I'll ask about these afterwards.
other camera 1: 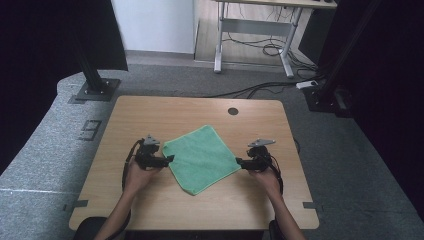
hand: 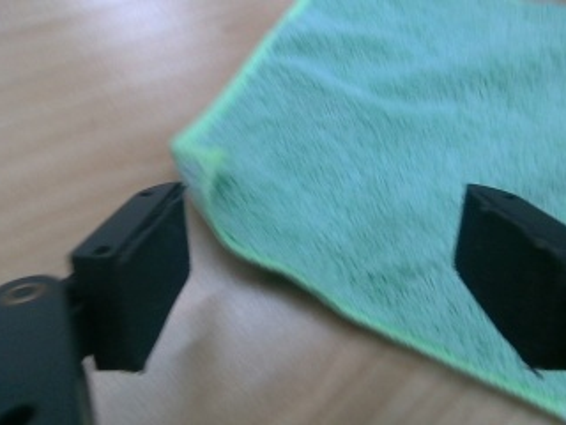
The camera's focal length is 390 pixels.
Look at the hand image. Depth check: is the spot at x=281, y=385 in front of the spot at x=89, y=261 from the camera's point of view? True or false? false
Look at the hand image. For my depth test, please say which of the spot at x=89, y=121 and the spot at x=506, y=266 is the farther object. The spot at x=89, y=121, by depth.
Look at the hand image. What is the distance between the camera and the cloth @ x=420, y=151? Close to 172 millimetres.
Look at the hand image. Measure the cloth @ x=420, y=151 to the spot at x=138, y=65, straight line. Roughly 139 millimetres in a straight line.
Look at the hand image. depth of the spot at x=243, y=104 Maybe 177 millimetres.
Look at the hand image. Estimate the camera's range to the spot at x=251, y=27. Somewhere near 205 millimetres.
